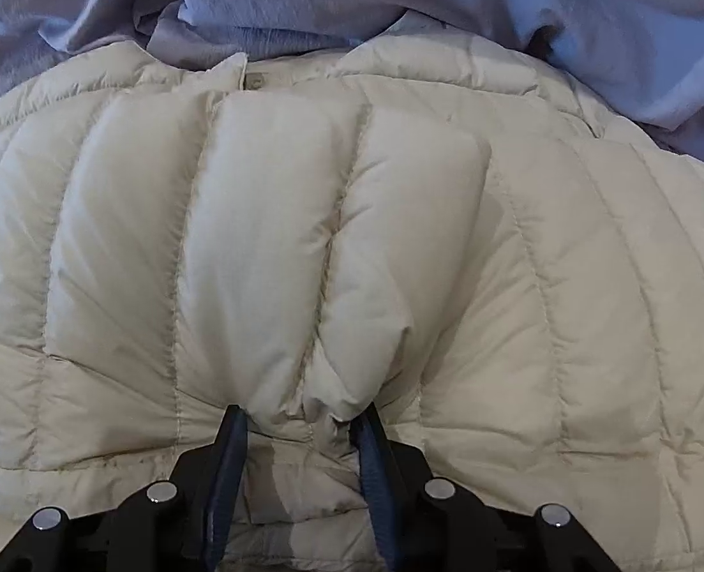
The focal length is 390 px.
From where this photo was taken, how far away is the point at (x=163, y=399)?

Roughly 103 mm

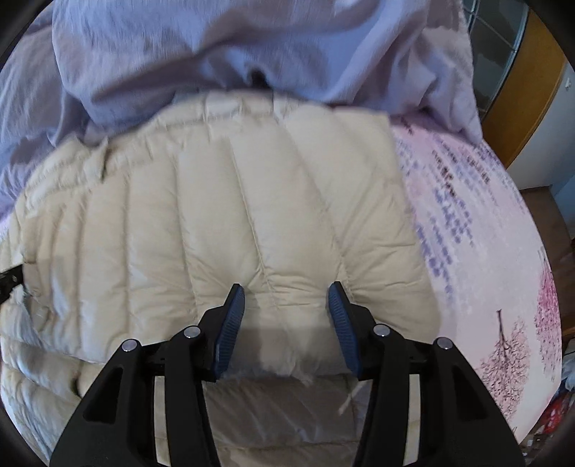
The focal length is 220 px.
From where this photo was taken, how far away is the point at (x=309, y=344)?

Roughly 103 mm

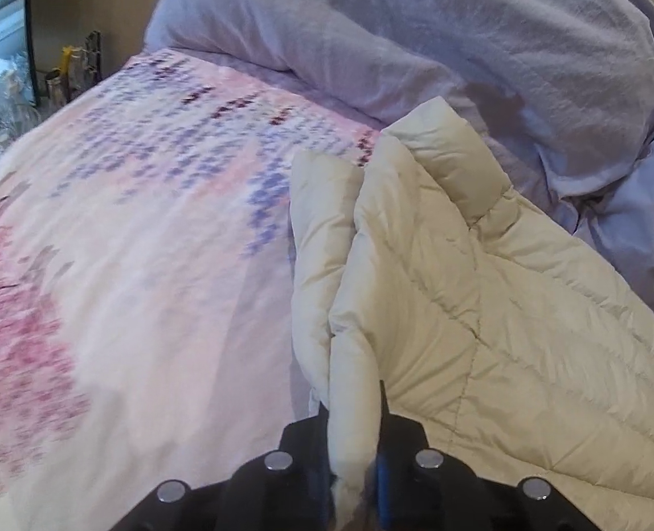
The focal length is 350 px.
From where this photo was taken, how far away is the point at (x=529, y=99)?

Roughly 265 mm

